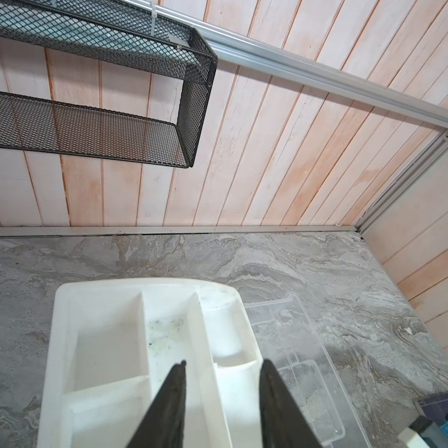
Input: Quick one: is the white organizer located at x=199, y=318 leftward of the tool tip?
(1) Yes
(2) No
Output: (1) Yes
Input: gripper pushed 60 mm where it points... still short of the white organizer located at x=199, y=318?
(1) No
(2) Yes
Output: (2) Yes
